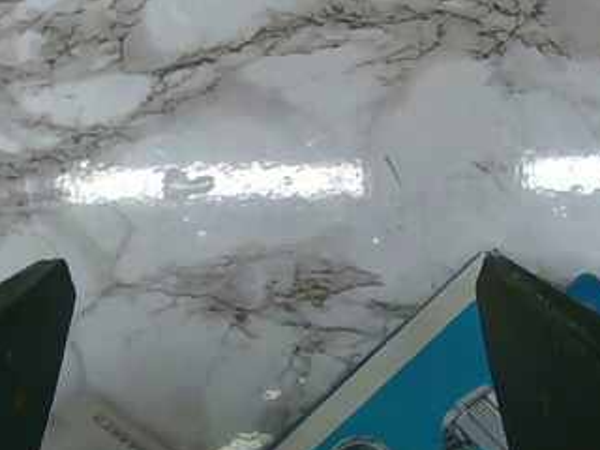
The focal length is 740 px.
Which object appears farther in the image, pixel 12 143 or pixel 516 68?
pixel 12 143

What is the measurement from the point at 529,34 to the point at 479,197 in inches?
2.83

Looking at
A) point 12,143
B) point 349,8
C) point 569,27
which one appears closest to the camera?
point 569,27

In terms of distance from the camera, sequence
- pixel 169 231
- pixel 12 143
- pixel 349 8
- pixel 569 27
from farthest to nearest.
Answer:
pixel 12 143 > pixel 169 231 > pixel 349 8 > pixel 569 27

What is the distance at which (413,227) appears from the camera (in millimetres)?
318

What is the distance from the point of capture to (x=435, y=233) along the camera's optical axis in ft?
1.033

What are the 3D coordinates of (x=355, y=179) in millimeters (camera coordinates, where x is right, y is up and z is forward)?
(24, 21, 325)

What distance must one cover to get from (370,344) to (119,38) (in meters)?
0.192

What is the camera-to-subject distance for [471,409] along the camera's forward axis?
10.83 inches

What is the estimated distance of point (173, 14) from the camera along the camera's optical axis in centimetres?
35.3

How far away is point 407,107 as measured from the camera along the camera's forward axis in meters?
0.319

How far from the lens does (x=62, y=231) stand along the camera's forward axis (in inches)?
14.50

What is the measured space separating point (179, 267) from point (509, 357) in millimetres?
239

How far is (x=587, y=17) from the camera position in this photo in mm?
298

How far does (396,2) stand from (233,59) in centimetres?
8.0

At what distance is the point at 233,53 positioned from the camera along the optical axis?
34.3 cm

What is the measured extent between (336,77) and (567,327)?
0.786ft

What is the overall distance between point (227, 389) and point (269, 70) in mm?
147

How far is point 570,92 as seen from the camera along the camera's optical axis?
30.0cm

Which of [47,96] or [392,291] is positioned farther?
[47,96]

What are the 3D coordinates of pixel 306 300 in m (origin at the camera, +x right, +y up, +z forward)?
(0.003, -0.033, 0.331)

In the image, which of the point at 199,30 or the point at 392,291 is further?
the point at 199,30

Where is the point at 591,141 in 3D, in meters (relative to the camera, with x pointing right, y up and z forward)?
(0.119, 0.034, 0.297)
